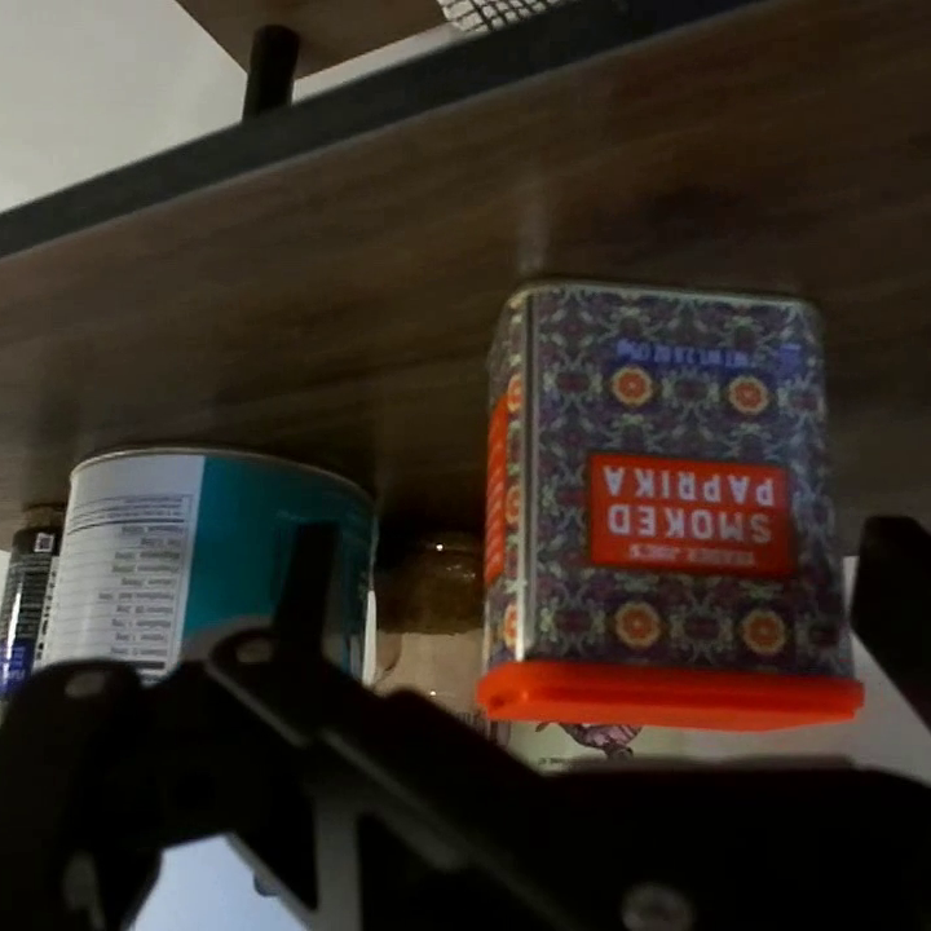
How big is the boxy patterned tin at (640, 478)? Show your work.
Real size ≈ 6.0 cm
Endpoints: (489, 475), (826, 483)
Size in the image = sqrt((826 - 489)^2 + (483 - 475)^2) = 337 px
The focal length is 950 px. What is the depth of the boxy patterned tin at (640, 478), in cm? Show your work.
Distance from the camera = focal length * real size / size in the image = 950 * 6.0 / 337 = 16.9 cm
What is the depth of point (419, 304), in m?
0.200
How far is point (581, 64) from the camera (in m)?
0.134
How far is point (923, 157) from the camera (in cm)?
14.8
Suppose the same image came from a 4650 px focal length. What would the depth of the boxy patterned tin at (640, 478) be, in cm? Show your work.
Distance from the camera = focal length * real size / size in the image = 4650 * 6.0 / 337 = 82.8 cm
